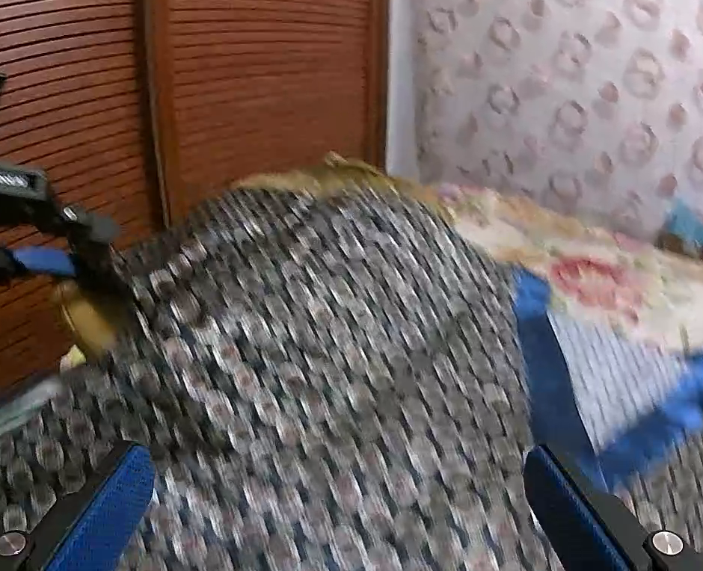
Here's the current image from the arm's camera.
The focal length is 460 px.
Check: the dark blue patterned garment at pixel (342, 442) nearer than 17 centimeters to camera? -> nope
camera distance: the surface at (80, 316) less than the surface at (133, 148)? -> yep
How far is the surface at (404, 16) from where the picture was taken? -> ~204.8 centimeters
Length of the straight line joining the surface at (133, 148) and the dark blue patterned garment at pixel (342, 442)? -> ~71.2 centimeters
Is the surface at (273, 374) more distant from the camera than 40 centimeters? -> nope
